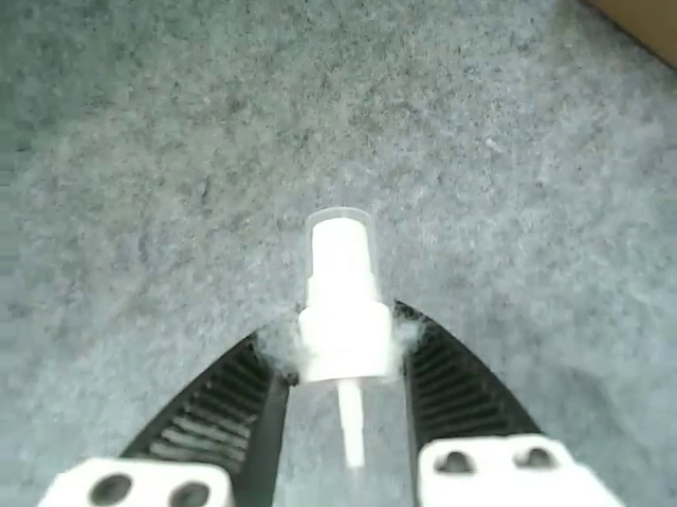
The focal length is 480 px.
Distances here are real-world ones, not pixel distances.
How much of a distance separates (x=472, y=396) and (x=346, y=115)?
0.12 meters

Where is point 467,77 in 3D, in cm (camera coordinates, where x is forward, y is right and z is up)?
(17.4, 4.6, 6.4)

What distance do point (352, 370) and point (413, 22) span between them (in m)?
0.13

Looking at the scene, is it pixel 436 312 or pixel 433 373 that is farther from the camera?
pixel 436 312

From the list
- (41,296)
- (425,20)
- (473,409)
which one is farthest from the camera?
(41,296)

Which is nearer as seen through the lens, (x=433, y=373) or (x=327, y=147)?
(x=433, y=373)

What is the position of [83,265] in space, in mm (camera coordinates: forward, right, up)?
(192, -103, -5)

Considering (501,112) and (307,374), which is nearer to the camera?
(307,374)

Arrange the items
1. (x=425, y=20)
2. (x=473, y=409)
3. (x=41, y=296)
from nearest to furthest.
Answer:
(x=473, y=409) < (x=425, y=20) < (x=41, y=296)

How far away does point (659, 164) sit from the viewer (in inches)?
6.85

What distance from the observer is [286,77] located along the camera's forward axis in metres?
0.18

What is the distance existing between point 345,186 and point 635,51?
4.46 inches

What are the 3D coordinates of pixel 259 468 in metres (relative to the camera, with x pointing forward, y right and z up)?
(0.087, -0.014, -0.039)

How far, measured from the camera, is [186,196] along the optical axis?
186mm

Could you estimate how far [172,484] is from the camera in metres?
0.07

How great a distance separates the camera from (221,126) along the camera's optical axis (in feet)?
0.60

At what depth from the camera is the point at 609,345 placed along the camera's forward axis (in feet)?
0.60

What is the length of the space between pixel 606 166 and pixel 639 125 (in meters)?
0.02

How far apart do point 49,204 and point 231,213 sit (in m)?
0.07

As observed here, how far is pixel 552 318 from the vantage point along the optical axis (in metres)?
0.18

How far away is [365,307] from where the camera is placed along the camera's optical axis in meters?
0.10

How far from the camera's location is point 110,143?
185mm

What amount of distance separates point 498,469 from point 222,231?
14.2cm
